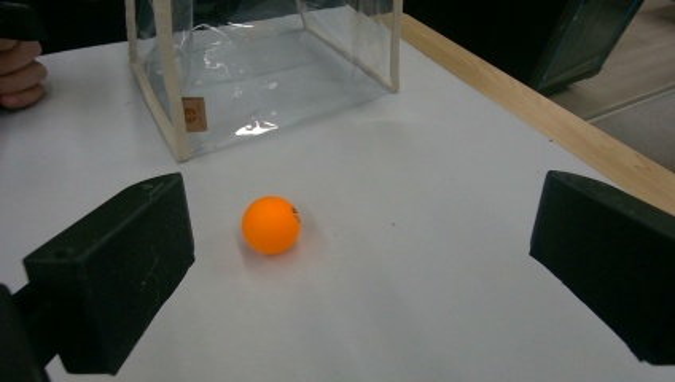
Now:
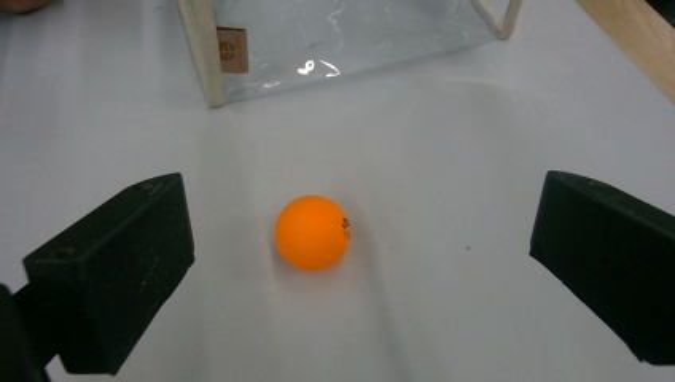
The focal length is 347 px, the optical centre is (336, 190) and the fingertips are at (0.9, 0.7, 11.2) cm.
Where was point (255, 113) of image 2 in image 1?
[215, 162]
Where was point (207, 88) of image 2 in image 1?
[175, 147]
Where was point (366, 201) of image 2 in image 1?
[311, 206]
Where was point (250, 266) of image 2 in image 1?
[224, 265]
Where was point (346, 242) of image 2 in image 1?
[297, 225]
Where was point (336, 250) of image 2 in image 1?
[290, 228]
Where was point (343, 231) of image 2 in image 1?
[293, 215]
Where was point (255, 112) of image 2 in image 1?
[215, 161]
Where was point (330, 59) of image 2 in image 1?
[268, 119]
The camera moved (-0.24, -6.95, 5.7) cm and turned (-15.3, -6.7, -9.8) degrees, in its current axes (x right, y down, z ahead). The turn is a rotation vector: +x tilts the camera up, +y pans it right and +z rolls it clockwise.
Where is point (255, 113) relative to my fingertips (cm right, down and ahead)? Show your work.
Match in image 1: (215, 162)
Lens distortion: small
With the camera's turn undone = (215, 162) rotated by (15.3, 6.7, 9.8) degrees = (267, 49)
Disparity in y = 49 - 113 = -64 px
Pixels from centre = 49 - 190 = -141 px
Depth = (focal length * move down - pixels from centre * move ahead) / disparity = (347 * (-6.95) - (-141) * 5.7) / (-64) = (-2411.65 - (-803.7)) / (-64) = -1607.95 / (-64) = 25.1 cm
Right of the camera = (x - centre x) * depth / focal length = (255 - 336) * 25.1 / 347 = -5.9 cm
Down from the camera = (y - centre y) * depth / focal length = (113 - 190) * 25.1 / 347 = -5.6 cm
Offset = (right, down, depth) - fingertips = (-5.9, -5.6, 25.1) - (0.9, 0.7, 11.2) = (-6.8, -6.3, 13.9) cm
Between the fingers? no
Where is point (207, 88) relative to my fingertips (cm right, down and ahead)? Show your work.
Match in image 1: (175, 147)
Lens distortion: small
With the camera's turn undone = (175, 147) rotated by (15.3, 6.7, 9.8) degrees = (229, 27)
Disparity in y = 27 - 88 = -61 px
Pixels from centre = 27 - 190 = -163 px
Depth = (focal length * move down - pixels from centre * move ahead) / disparity = (347 * (-6.95) - (-163) * 5.7) / (-61) = (-2411.65 - (-929.1)) / (-61) = -1482.55 / (-61) = 24.3 cm
Right of the camera = (x - centre x) * depth / focal length = (207 - 336) * 24.3 / 347 = -9.0 cm
Down from the camera = (y - centre y) * depth / focal length = (88 - 190) * 24.3 / 347 = -7.1 cm
Offset = (right, down, depth) - fingertips = (-9.0, -7.1, 24.3) - (0.9, 0.7, 11.2) = (-9.9, -7.8, 13.1) cm
Between the fingers? no
